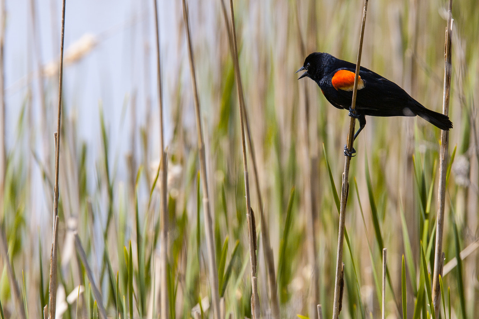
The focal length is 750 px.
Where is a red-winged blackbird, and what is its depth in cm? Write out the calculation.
Position in the image: (368, 92)
Edge pixels: (300, 68), (450, 127)
Span in the image = sqrt((450 - 300)**2 + (127 - 68)**2) = 161 px
Actual span ~ 21.0 cm
Depth = focal length * actual span / span in the image = 750 * 21.0 / 161 = 97.8 cm
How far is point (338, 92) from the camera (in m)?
1.030
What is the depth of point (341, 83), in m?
1.025
